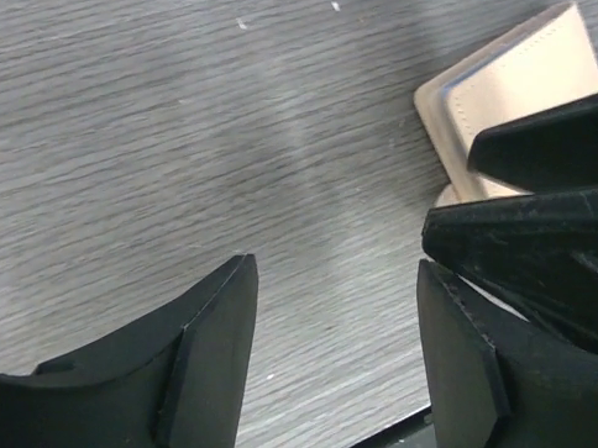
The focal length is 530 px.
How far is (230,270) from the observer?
136mm

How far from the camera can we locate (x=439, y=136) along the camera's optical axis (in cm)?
20.1

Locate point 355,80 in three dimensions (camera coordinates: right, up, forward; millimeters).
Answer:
(21, 53, 194)

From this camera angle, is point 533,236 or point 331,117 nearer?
point 533,236

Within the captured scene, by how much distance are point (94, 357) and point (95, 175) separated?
107 millimetres

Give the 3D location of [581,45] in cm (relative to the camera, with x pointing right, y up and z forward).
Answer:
(11.2, 7.1, 20.0)

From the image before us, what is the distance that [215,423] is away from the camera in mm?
110

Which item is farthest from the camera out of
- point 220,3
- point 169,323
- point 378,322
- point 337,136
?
point 378,322

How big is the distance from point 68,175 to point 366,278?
4.45 inches

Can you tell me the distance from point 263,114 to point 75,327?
0.315ft

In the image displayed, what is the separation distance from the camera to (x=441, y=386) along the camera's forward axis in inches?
4.56

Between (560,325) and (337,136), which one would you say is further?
(337,136)

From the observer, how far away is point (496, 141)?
14.4 centimetres

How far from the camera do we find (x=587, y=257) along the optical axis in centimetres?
10.1

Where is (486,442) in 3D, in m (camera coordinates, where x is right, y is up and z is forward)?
(0.029, -0.034, 0.081)

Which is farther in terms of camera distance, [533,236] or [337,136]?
[337,136]

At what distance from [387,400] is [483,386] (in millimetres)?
155

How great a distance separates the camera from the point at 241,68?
183 mm

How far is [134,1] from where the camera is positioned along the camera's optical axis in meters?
0.169

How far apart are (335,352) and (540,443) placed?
0.160 meters

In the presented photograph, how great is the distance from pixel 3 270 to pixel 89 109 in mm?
58

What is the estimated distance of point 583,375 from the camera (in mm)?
66

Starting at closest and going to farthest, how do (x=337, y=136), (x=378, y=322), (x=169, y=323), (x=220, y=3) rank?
(x=169, y=323), (x=220, y=3), (x=337, y=136), (x=378, y=322)
